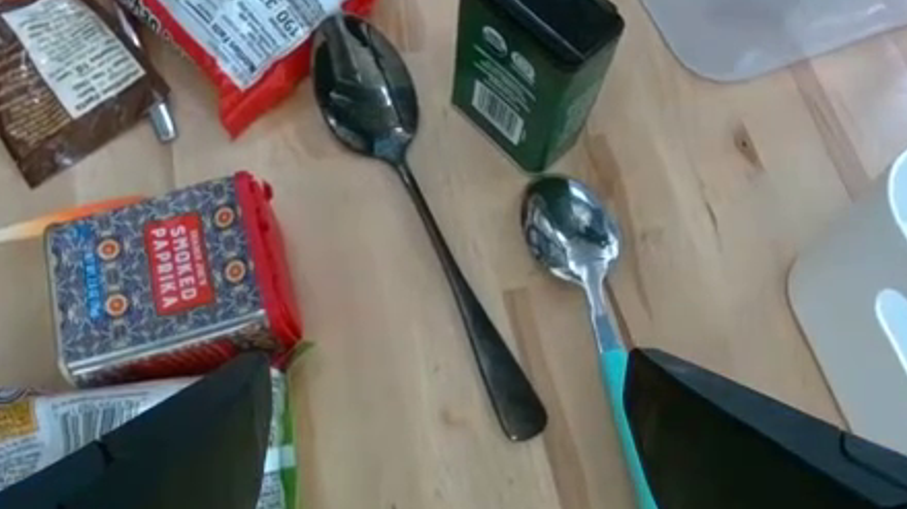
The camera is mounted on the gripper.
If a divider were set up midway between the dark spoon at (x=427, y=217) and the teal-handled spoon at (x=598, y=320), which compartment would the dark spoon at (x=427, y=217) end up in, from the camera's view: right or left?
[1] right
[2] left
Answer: [2]
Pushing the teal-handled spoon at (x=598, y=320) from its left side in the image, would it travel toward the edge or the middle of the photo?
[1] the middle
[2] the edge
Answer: [2]
